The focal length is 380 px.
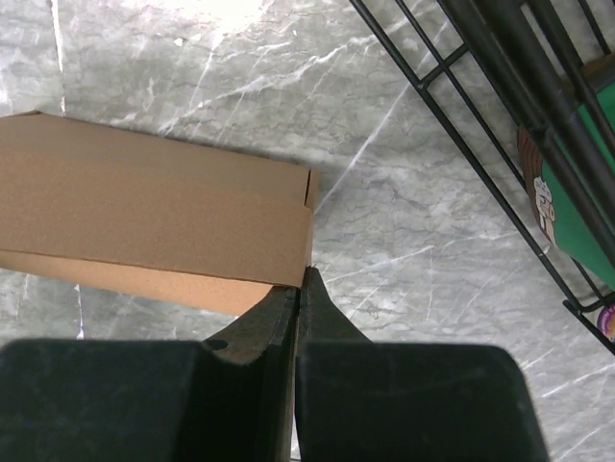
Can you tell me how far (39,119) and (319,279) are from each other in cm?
19.7

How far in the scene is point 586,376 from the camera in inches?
12.91

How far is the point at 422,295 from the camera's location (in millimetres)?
291

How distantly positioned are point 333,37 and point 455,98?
0.08m

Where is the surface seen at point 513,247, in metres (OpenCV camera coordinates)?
(0.144, 0.014, 0.272)

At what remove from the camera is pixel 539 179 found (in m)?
0.21

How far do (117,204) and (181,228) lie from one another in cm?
2.6

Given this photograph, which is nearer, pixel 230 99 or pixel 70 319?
pixel 230 99

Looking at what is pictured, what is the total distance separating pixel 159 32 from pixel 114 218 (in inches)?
5.10

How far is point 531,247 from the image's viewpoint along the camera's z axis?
255 millimetres

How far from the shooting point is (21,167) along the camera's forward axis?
0.14 meters

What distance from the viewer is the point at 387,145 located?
0.24m

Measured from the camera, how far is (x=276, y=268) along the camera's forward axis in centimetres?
13.9

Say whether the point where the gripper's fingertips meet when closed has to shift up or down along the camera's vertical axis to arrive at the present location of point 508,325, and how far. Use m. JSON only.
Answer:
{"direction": "down", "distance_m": 0.060}

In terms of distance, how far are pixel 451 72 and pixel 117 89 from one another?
195 millimetres

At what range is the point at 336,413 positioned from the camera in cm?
3.1

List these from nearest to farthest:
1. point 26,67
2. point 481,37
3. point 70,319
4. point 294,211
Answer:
point 481,37
point 294,211
point 26,67
point 70,319

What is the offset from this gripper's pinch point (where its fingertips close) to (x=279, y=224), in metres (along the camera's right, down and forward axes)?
(-0.009, -0.020, 0.002)

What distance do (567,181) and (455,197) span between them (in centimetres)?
15.2

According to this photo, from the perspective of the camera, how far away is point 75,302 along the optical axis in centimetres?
29.9

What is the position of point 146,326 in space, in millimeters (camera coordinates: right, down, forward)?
(-138, 80, 308)

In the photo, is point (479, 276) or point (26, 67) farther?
point (479, 276)

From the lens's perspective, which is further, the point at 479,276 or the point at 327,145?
the point at 479,276

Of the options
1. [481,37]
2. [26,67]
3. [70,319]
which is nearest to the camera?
[481,37]

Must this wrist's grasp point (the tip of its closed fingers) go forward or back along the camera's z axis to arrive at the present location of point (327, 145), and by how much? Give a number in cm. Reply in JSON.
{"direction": "forward", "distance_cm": 9.1}

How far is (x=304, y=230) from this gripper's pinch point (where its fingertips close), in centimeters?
1.8

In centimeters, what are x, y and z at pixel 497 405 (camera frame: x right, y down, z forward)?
(1.5, 1.4, 3.1)
